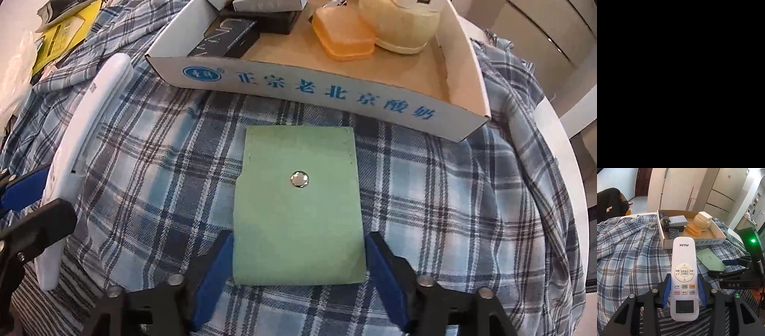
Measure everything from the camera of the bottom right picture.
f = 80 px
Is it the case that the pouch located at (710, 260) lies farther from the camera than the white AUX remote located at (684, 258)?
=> yes
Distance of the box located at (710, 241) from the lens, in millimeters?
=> about 259mm
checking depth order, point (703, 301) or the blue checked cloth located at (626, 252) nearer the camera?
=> point (703, 301)
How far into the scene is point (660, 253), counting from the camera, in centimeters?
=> about 21.0cm
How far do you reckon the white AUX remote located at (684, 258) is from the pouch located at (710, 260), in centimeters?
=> about 13.5cm
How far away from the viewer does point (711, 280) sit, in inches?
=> about 7.5in
